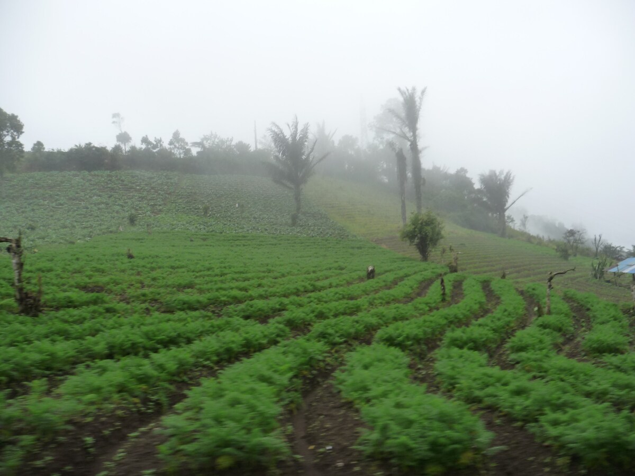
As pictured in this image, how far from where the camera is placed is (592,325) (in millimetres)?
14812

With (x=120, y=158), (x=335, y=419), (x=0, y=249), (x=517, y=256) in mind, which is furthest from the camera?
(x=120, y=158)

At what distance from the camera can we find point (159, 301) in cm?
1470

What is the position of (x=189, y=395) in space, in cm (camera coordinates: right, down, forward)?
(-187, 230, 598)

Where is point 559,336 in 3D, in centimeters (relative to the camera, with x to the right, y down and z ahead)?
(775, 314, 1309)

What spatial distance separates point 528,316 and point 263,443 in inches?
606

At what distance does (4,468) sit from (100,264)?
17425 millimetres

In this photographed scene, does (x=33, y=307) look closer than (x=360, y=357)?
No

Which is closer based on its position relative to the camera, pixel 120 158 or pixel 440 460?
pixel 440 460

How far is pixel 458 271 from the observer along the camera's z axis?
3088 cm

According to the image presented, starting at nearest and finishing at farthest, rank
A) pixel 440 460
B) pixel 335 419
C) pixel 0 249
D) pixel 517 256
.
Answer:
pixel 440 460
pixel 335 419
pixel 0 249
pixel 517 256

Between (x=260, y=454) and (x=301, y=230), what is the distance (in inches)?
1518

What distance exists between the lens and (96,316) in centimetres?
1163

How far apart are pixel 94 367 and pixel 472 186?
3113 inches

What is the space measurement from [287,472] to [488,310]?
14.6 metres

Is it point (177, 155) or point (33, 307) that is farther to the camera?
point (177, 155)

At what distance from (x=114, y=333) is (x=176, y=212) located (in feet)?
117

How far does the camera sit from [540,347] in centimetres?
1055

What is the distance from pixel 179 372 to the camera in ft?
25.1

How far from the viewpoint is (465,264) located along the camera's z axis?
113 ft

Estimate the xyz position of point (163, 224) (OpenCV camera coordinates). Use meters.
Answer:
(-14.37, -1.26, 38.09)

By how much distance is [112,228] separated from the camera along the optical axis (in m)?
34.8

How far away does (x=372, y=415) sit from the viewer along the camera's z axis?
17.5 ft
